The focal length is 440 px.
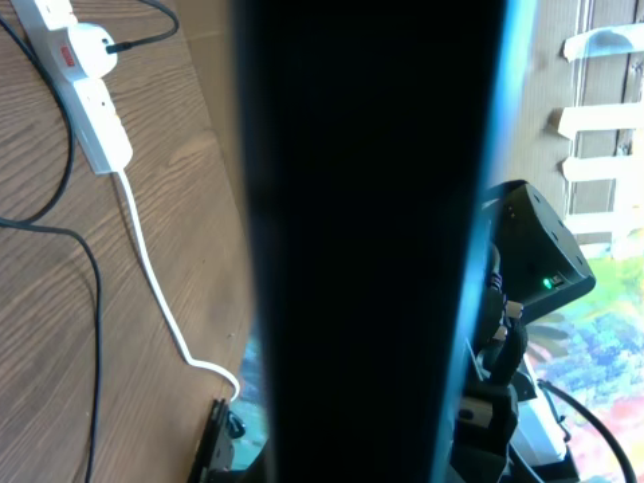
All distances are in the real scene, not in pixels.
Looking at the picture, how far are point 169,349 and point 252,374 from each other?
1.132 ft

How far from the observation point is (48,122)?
1.442ft

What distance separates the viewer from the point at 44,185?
1.381ft

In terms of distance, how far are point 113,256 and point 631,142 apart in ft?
3.31

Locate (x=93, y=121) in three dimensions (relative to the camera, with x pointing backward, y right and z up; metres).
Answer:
(-0.469, -0.244, 0.128)

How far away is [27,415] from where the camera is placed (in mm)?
363

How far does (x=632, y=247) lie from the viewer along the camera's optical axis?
40.42 inches

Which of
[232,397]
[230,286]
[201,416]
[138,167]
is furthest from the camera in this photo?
[230,286]

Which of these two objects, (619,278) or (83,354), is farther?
(619,278)

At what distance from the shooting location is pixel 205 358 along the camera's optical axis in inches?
28.15

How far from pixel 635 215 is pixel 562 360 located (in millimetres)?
464

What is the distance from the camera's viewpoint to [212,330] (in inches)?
29.73

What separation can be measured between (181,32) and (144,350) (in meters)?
0.59

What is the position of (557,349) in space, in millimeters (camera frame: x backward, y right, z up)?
(-1199, 660, -303)

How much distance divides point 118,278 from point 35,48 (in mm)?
251

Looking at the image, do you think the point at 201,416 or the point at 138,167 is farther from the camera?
the point at 201,416

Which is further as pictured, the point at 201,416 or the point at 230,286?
the point at 230,286

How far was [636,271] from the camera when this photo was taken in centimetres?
105.8

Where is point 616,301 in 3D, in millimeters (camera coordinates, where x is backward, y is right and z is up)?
(-1106, 765, -155)

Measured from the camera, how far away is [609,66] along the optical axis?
835 millimetres

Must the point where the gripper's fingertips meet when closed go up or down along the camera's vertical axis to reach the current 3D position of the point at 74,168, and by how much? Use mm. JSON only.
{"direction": "up", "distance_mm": 111}

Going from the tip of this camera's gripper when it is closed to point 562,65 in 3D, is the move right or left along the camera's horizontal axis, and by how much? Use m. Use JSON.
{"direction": "right", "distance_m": 0.471}

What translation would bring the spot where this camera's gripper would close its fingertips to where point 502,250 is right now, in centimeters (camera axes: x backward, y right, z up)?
(-12.4, 9.0, 2.9)

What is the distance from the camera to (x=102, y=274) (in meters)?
0.49

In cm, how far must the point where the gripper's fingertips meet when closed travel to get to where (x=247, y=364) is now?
85.2

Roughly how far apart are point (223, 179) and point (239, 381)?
413mm

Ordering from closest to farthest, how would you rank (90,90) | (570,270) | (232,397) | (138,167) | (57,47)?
(570,270)
(57,47)
(90,90)
(138,167)
(232,397)
